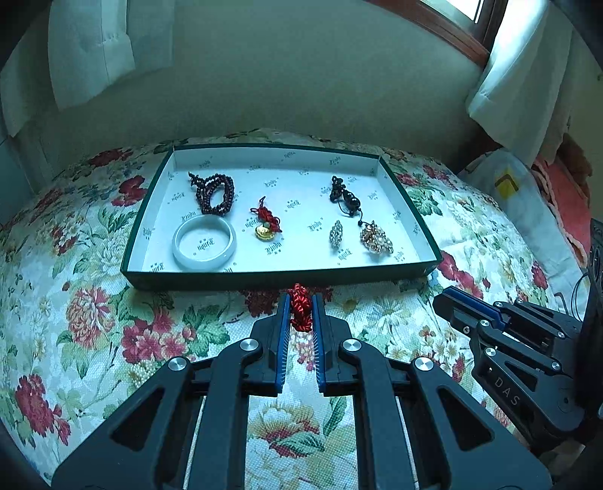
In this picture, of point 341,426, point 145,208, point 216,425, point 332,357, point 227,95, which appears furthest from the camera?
point 227,95

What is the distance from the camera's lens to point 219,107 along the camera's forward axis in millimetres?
416

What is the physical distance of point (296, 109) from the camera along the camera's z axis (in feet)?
1.527

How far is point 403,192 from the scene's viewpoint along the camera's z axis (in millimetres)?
301

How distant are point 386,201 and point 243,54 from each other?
39.5 centimetres

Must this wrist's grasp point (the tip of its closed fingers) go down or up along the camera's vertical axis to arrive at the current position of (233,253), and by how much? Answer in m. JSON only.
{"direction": "up", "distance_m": 0.024}

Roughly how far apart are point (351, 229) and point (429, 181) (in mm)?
308

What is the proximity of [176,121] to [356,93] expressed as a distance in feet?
1.360

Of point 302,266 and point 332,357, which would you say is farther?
point 302,266

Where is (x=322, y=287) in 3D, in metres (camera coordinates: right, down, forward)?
(0.021, 0.043, 0.225)

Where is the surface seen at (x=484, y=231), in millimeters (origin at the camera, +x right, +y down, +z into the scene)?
(360, -24, 351)

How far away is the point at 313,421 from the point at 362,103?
23.73 inches

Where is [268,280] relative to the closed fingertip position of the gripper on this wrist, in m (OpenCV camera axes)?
(-0.027, -0.004, 0.064)

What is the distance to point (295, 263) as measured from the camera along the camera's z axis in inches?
9.26

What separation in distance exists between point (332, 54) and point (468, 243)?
45.8cm

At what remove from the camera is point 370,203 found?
318 millimetres

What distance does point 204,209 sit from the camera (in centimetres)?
24.7

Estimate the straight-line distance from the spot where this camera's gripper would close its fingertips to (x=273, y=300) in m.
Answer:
0.083

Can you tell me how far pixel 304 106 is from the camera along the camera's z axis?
1.519 feet

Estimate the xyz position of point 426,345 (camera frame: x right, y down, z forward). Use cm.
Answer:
(13.0, 10.5, 19.9)

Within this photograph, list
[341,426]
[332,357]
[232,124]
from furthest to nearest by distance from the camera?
[232,124] > [341,426] > [332,357]

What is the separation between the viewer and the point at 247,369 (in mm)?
68

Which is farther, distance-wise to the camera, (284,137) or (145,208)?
(284,137)

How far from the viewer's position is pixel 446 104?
1.615 feet

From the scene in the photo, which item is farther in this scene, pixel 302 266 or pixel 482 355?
pixel 302 266

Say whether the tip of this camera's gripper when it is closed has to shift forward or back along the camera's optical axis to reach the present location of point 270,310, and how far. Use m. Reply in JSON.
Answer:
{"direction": "forward", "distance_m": 0.070}

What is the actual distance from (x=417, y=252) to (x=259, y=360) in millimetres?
261
